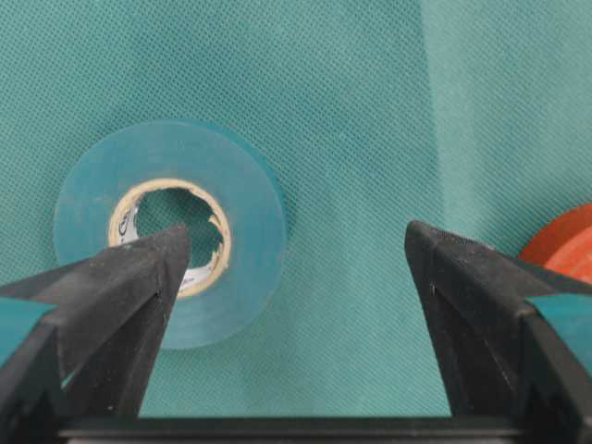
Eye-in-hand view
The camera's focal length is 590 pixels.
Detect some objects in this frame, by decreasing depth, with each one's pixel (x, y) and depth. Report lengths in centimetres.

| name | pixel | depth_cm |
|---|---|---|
| red round object | [564, 245] | 18.3 |
| clear blue tape roll | [208, 156] | 18.0 |

